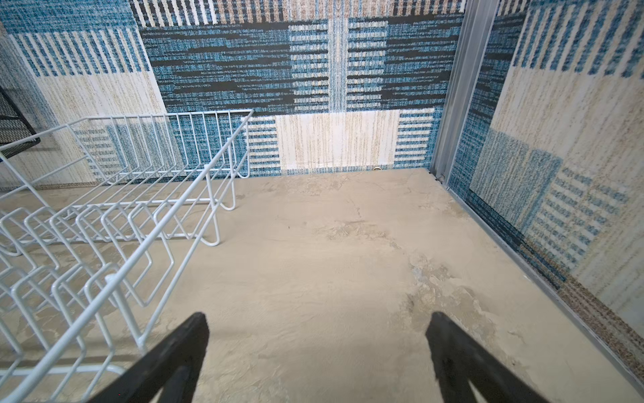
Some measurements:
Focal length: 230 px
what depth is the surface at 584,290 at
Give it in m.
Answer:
0.252 m
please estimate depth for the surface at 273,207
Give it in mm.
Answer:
378 mm
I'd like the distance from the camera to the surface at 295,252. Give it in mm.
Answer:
295 mm
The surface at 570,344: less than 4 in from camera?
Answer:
no
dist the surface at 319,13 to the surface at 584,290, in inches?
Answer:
19.9 in
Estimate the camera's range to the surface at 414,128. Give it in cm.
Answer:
47.8 cm
